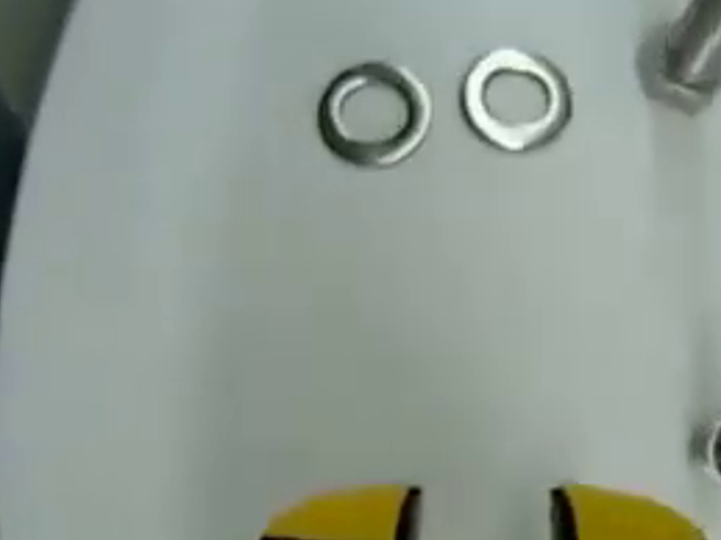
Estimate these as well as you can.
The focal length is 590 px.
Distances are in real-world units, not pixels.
spatial distance point (x=627, y=65) to point (x=4, y=535): 10.4 in
distance point (x=588, y=332) to point (x=566, y=23): 4.1 in
point (x=627, y=65) depth value: 6.9 in
point (x=675, y=173) z-depth: 6.5 in
far object point (x=566, y=23) vs point (x=341, y=482): point (x=566, y=23)
straight-line distance point (x=675, y=173) to point (x=588, y=151): 1.2 in
